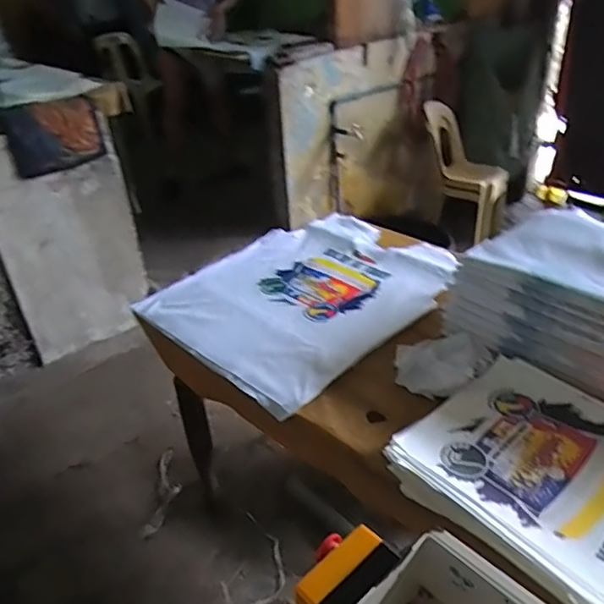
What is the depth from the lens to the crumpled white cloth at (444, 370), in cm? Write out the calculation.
Opposite edges: (395, 378), (482, 360)
Actual size across the line of sight: about 17.2 cm
Size in the image = sqrt((482 - 395)^2 + (378 - 360)^2) = 89 px
Focal length: about 560 px
Depth = focal length * actual size / size in the image = 560 * 17.2 / 89 = 108.2 cm
